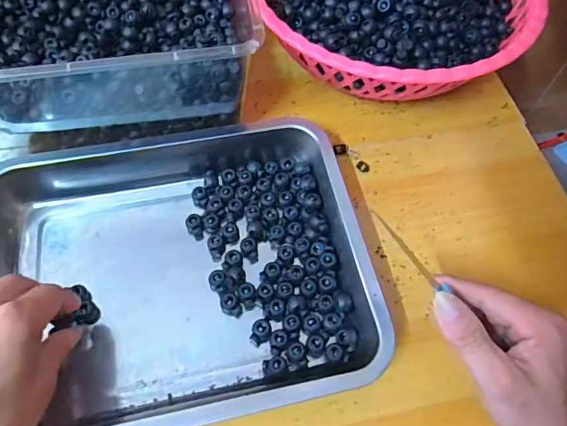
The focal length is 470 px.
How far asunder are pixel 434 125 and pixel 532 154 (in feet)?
0.338

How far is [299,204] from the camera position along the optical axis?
0.439 meters

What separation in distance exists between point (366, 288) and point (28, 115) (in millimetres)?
312

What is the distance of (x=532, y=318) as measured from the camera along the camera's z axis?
1.009 feet

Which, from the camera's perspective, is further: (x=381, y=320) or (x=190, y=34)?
(x=190, y=34)

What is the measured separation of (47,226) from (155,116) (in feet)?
0.458

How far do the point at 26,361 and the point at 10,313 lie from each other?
30 millimetres

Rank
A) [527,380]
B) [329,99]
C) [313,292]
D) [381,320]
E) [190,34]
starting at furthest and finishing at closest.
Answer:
[329,99] > [190,34] > [313,292] > [381,320] > [527,380]

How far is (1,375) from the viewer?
27.1 centimetres

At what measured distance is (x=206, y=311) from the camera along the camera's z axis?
0.404m

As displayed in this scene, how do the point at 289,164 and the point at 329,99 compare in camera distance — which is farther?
the point at 329,99

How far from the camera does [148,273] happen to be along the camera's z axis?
417mm

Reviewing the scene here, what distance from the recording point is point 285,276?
413mm

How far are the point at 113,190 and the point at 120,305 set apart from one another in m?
0.123

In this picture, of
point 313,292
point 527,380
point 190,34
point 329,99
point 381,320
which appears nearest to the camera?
point 527,380

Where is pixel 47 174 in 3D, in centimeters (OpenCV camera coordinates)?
(-21.8, -3.7, 43.6)

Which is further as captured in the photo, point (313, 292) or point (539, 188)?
point (539, 188)

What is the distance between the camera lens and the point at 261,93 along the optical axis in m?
0.516

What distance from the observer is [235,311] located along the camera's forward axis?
0.404 m

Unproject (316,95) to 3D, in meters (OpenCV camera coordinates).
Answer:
(0.038, -0.134, 0.526)

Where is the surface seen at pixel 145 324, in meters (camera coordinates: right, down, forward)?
(-0.114, 0.090, 0.398)

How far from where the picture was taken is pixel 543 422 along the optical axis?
11.67 inches

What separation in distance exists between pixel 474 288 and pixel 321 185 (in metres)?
0.159
